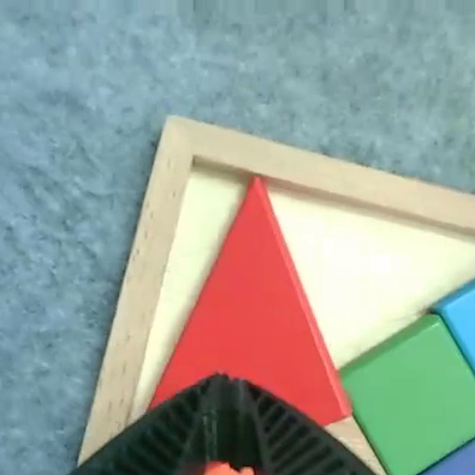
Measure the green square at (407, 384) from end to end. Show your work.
True span ≈ 3.6 cm
Opposite edges: (382, 343), (448, 452)
Apparent span = √((448 − 382)² + (452 − 343)²) = 127 px
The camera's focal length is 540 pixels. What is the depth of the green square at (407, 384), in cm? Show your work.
Depth = focal length × true span ÷ apparent span = 540 × 3.6 ÷ 127 = 15.3 cm
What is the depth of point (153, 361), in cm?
15.3
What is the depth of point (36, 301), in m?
0.154
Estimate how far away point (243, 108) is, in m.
0.164
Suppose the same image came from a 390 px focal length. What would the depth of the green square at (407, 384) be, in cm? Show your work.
Depth = focal length × true span ÷ apparent span = 390 × 3.6 ÷ 127 = 11.1 cm
